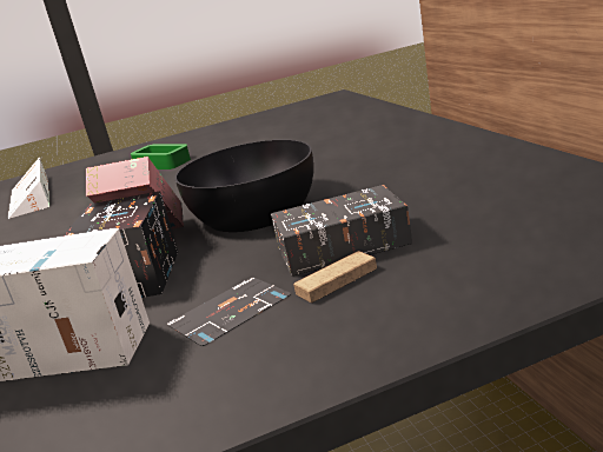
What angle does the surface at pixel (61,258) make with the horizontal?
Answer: 0 deg.
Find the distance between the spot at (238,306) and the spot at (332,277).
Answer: 7.8 centimeters.
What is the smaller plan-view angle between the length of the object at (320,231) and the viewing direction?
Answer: 82 deg.
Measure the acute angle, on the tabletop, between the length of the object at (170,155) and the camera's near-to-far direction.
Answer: 52 deg.
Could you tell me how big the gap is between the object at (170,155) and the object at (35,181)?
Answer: 12.7 centimeters.
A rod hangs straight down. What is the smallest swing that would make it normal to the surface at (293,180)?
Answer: 84 deg.
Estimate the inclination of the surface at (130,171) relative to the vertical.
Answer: 45 deg.
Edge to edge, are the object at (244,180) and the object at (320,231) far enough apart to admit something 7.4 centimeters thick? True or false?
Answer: False.
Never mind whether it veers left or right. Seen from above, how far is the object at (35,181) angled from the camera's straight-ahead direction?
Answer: 17 deg.
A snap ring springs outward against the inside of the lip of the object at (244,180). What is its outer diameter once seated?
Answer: 14.3 centimeters.
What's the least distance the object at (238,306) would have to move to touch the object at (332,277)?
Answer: 0.5 centimeters.
